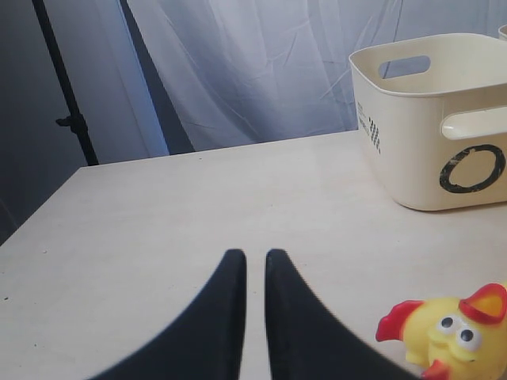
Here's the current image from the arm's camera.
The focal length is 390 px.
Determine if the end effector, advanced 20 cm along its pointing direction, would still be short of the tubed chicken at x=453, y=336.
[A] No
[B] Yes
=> A
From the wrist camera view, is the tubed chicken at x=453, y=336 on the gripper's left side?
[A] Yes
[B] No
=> B
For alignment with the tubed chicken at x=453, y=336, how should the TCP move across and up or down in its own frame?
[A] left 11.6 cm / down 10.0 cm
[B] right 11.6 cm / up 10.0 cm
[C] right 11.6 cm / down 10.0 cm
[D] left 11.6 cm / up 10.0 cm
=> C
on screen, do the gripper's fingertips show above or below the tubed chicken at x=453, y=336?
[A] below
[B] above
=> B
